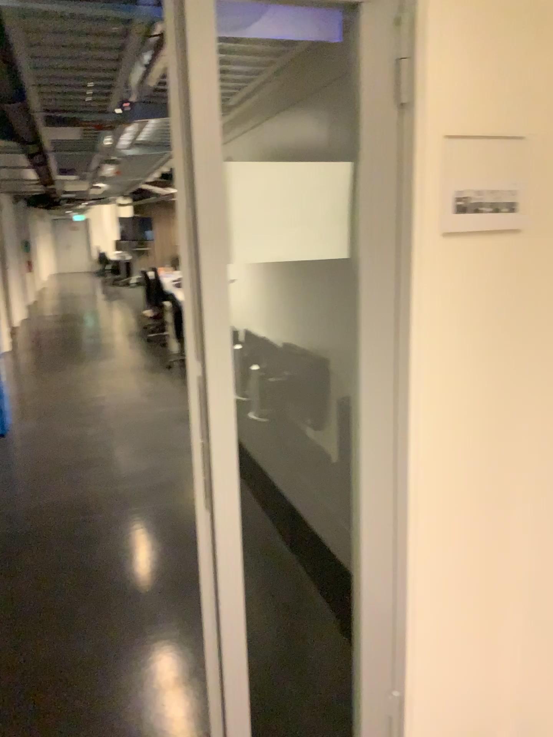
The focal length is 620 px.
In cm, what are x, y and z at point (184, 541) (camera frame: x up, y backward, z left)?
(-90, -306, 45)

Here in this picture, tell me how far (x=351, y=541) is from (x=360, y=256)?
2.32 feet

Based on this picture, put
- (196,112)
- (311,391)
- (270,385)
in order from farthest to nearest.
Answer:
(270,385) > (311,391) > (196,112)

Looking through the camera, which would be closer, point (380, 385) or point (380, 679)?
point (380, 385)

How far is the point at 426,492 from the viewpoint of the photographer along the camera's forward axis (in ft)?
5.14

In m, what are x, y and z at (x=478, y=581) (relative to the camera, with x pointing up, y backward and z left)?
(-0.61, -1.70, -0.56)

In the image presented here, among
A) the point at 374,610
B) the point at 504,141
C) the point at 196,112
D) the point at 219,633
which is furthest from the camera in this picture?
the point at 374,610

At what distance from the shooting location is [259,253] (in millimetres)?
1377

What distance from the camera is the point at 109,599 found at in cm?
260

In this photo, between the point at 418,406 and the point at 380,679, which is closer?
the point at 418,406

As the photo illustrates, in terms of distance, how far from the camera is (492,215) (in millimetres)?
1412

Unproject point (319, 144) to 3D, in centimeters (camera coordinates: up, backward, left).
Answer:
(101, -288, -21)

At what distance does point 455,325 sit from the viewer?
59.0 inches

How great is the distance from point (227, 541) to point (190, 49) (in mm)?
1056

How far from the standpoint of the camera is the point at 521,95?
1.37 m

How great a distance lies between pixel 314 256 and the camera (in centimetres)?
140

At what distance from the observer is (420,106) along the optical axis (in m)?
1.35

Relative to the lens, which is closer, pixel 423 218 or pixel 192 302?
pixel 192 302

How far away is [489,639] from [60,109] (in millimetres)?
2809

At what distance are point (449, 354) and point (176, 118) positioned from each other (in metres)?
0.83

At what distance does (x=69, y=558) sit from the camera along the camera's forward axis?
9.59 feet

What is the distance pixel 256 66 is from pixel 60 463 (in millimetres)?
2758

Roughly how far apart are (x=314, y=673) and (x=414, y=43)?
1960 millimetres
